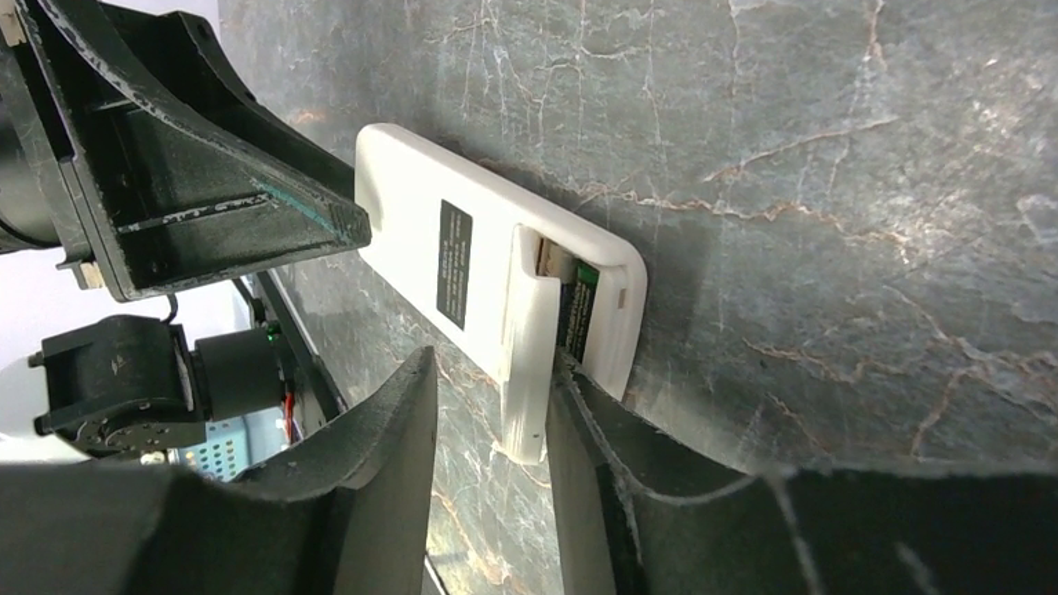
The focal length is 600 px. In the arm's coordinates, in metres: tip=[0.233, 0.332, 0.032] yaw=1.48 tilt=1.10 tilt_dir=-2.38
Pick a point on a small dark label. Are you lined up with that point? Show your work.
Small dark label: at (454, 218)
Going straight down, the gripper lands at: (500, 355)
Gap right in the picture: about -0.032 m
Gap up in the picture: about 0.030 m
Picture right, in the arm's axes = (cos(yaw), sin(yaw)) = (cos(1.48), sin(1.48)) = (0.091, 0.996)
Picture up, in the arm's axes = (-sin(yaw), cos(yaw)) = (-0.996, 0.091)
Move = gap right * picture right + gap up * picture up = -0.032 * (0.091, 0.996) + 0.030 * (-0.996, 0.091) = (-0.033, -0.029) m
Goal = tip + move = (0.233, 0.332) + (-0.033, -0.029) = (0.200, 0.303) m
Distance to move = sqrt((-0.033)^2 + (-0.029)^2) = 0.044 m
Lined up (within 0.02 m)? 0.044 >= 0.02, so no
